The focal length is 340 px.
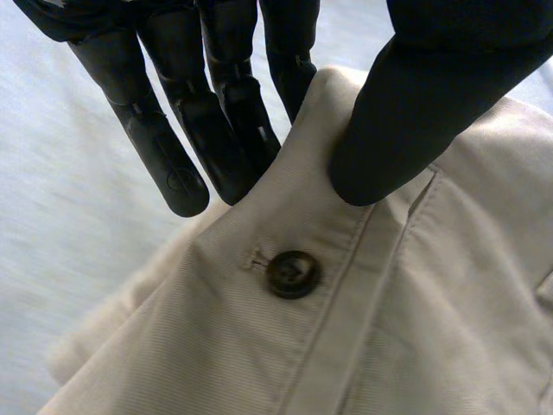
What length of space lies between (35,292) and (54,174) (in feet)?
0.623

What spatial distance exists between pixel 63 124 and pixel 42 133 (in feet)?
0.119

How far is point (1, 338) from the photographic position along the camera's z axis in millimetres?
446

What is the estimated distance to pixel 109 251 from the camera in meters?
0.548

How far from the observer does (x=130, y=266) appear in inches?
21.90

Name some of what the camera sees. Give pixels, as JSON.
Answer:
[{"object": "beige garment", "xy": [362, 329]}, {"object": "dark button", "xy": [293, 274]}]

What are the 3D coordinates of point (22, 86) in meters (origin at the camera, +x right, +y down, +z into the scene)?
(-0.434, -0.210, 0.571)

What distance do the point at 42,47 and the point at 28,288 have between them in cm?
43.5

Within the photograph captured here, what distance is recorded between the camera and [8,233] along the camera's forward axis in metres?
0.489

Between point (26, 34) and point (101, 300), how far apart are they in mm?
500

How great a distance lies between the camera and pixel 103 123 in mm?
619

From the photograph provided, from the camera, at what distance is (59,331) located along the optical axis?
18.83 inches

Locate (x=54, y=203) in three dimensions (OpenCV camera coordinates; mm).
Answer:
(-353, -11, 533)

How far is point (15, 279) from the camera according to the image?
0.475 m

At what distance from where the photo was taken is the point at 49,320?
0.477 meters
